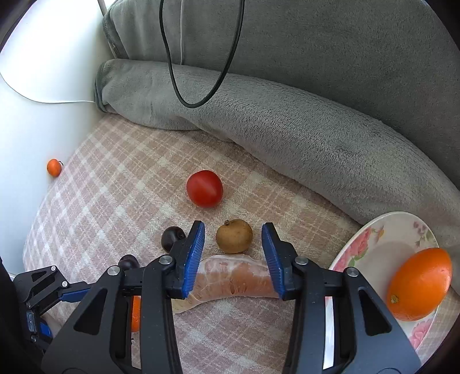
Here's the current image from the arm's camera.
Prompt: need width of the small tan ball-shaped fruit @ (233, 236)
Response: I'd put it at 3 cm.

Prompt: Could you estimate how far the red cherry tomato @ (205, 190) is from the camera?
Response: Depth: 13 cm.

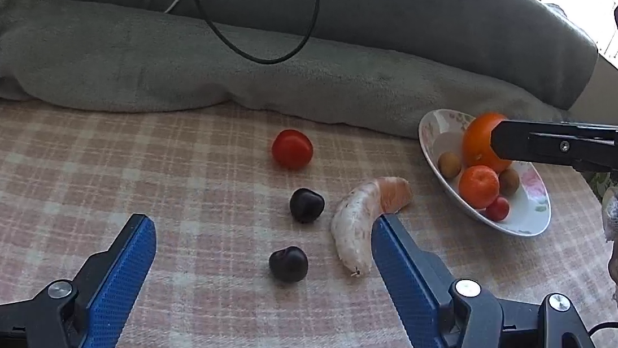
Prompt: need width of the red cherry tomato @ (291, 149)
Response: I'd put it at 3 cm.

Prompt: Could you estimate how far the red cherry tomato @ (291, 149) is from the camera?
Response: Depth: 27 cm.

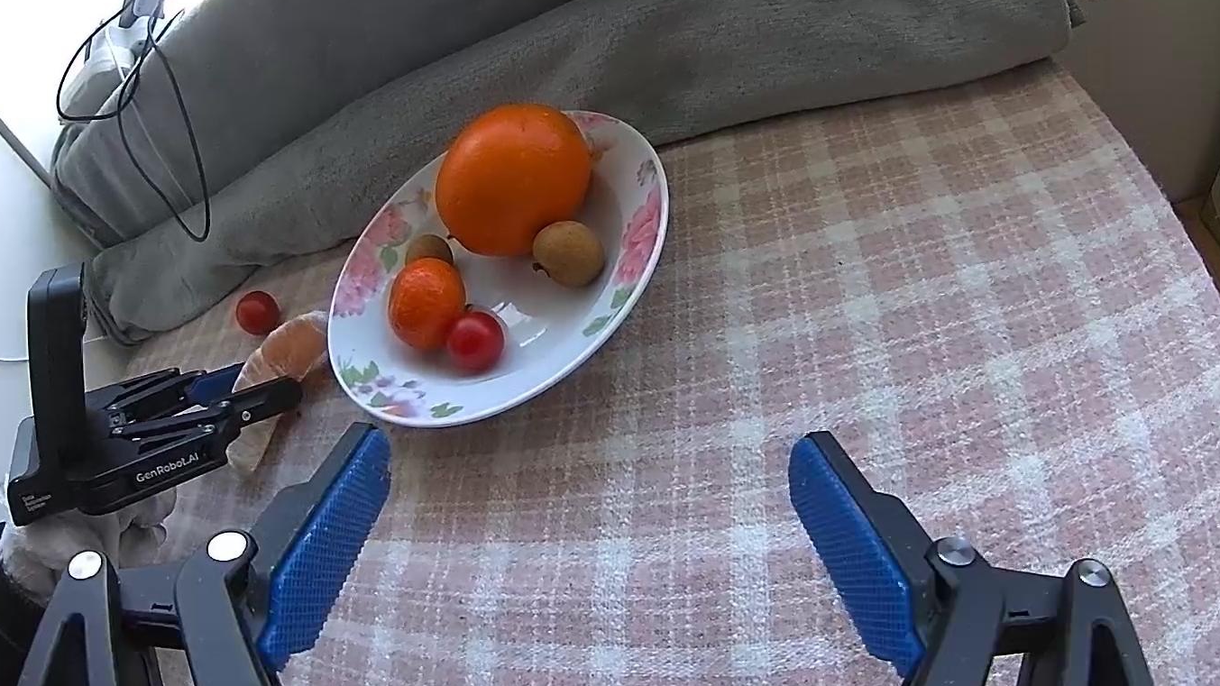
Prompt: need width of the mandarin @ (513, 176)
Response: I'd put it at 7 cm.

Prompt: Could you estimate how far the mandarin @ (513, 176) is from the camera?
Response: Depth: 23 cm.

